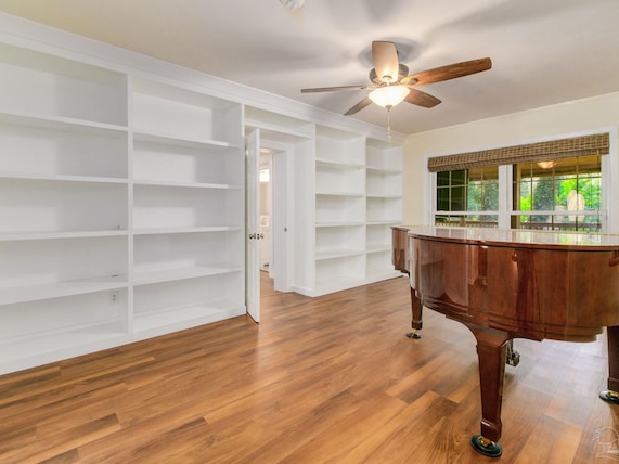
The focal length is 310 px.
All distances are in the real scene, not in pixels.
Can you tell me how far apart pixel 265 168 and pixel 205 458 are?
15.9 feet

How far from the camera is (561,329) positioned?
50.2 inches

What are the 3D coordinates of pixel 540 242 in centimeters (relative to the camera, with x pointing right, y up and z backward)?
(106, -5, -144)

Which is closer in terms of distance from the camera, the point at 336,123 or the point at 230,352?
the point at 230,352

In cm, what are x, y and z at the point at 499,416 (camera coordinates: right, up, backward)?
(91, -88, -150)

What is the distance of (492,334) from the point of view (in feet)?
4.67

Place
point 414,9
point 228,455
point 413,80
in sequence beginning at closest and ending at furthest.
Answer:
point 228,455 < point 414,9 < point 413,80

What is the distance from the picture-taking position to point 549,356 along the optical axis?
250cm

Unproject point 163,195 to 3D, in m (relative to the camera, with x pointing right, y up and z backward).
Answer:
(-1.54, 0.38, -3.27)

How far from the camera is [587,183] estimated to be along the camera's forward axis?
13.1 ft

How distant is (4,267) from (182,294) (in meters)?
1.45

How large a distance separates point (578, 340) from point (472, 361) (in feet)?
4.16

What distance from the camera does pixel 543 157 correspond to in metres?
4.15

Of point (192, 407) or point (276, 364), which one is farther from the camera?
point (276, 364)

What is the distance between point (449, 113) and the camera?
4378mm

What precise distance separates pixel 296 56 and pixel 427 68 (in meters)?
1.29

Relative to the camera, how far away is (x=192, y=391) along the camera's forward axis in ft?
6.50

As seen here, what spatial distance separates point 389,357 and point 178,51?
3.08 m

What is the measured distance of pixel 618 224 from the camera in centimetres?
366

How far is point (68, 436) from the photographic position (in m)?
1.58

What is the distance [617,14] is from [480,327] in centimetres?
251

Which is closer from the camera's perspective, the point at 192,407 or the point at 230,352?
the point at 192,407

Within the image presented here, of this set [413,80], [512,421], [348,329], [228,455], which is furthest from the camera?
[348,329]
